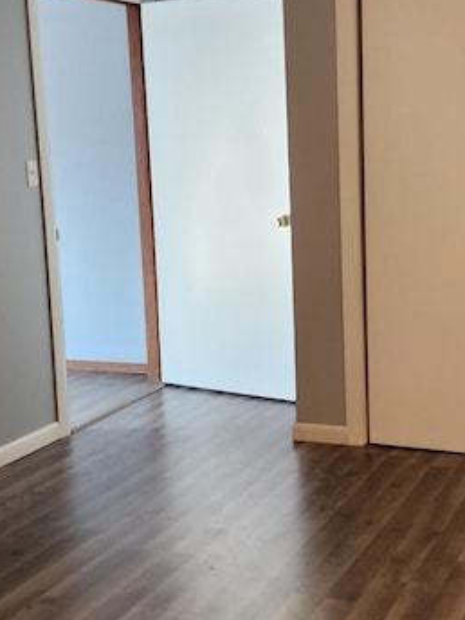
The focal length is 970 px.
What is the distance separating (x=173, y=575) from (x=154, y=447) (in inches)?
50.8

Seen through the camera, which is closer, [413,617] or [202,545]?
[413,617]

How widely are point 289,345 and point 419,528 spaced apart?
5.36 feet

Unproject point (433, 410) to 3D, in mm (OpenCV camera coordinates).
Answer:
(851, 421, 4033)

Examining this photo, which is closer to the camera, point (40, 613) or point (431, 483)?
point (40, 613)

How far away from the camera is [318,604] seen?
9.33 ft

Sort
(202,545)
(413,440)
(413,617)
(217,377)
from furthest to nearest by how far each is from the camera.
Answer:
(217,377) > (413,440) > (202,545) > (413,617)

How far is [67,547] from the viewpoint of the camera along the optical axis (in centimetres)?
339

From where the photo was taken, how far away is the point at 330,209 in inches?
160

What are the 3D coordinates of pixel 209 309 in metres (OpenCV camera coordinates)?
(-0.11, -0.01, 5.04)

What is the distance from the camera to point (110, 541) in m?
3.41

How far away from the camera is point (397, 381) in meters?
4.09

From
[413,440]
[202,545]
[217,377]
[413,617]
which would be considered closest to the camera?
[413,617]

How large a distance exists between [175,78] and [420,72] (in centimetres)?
156

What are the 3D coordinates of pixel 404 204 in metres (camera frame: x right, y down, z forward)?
(0.72, -0.44, 3.94)

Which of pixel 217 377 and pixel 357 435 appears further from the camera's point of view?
pixel 217 377

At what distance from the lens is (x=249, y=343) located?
16.2 feet

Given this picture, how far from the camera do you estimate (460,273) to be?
3.88 m

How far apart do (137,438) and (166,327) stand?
0.90 meters

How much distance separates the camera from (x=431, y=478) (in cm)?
377

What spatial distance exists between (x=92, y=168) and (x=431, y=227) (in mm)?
2471

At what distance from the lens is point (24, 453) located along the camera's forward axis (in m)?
4.35

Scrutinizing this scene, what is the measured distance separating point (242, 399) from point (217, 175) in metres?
1.15
